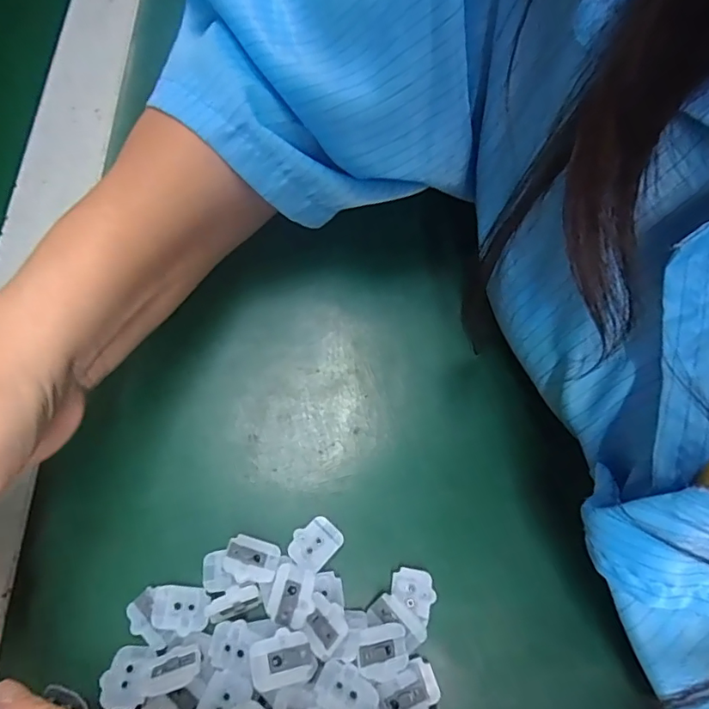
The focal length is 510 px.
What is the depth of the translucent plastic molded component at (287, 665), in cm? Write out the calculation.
Edge pixels: (250, 677), (316, 659)
Physical size ~ 2.4 cm
Size in the image = sqrt((316 - 250)**2 + (677 - 659)**2) = 68 px
Distance from the camera = focal length * physical size / size in the image = 510 * 2.4 / 68 = 18.0 cm
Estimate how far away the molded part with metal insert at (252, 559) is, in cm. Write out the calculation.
Edge pixels: (223, 559), (280, 559)
Physical size ~ 2.3 cm
Size in the image = 280 - 223 = 57 px
Distance from the camera = focal length * physical size / size in the image = 510 * 2.3 / 57 = 20.6 cm
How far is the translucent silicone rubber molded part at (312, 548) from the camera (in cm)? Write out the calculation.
Edge pixels: (332, 523), (295, 563)
Physical size ~ 2.3 cm
Size in the image = sqrt((332 - 295)**2 + (563 - 523)**2) = 54 px
Distance from the camera = focal length * physical size / size in the image = 510 * 2.3 / 54 = 21.7 cm
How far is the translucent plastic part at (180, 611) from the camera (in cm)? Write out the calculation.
Edge pixels: (152, 601), (210, 601)
Physical size ~ 2.3 cm
Size in the image = 210 - 152 = 58 px
Distance from the camera = focal length * physical size / size in the image = 510 * 2.3 / 58 = 20.2 cm
